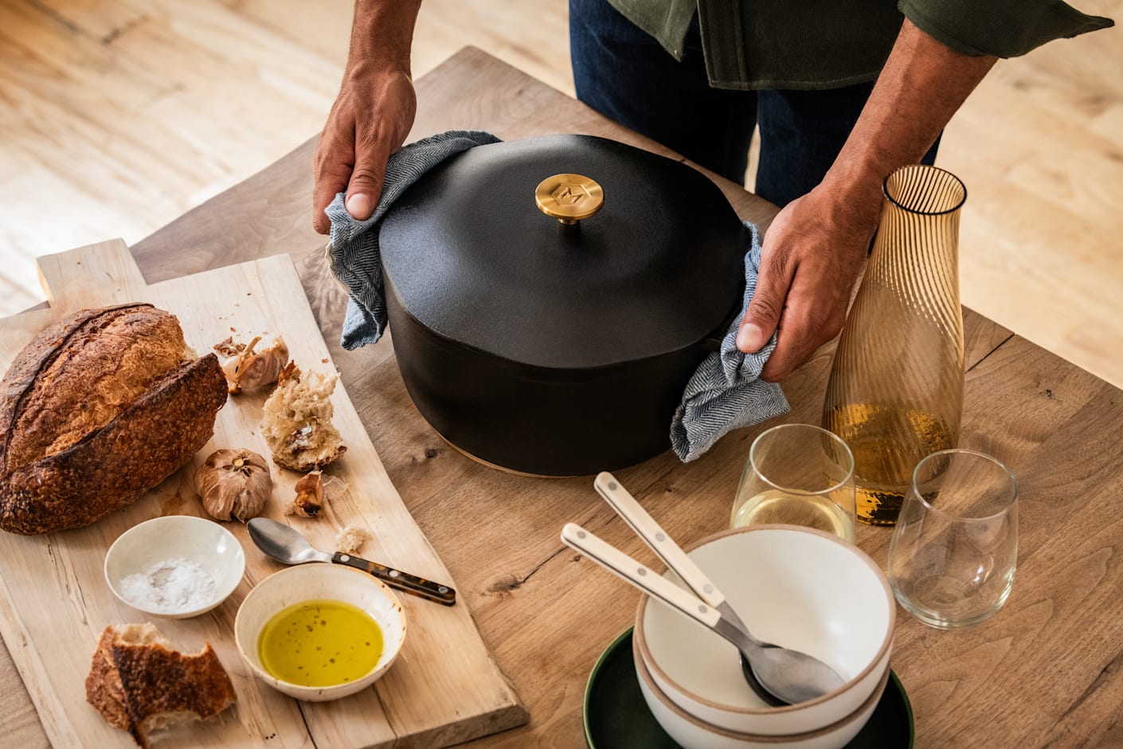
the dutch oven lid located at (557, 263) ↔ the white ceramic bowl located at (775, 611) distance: 0.29 meters
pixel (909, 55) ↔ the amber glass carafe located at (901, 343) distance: 0.21 meters
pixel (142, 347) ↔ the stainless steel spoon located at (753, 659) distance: 0.49 meters
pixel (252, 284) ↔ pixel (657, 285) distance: 0.38 meters
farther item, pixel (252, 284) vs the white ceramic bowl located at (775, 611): pixel (252, 284)
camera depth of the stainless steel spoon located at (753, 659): 1.06 meters
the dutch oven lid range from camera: 1.21 meters
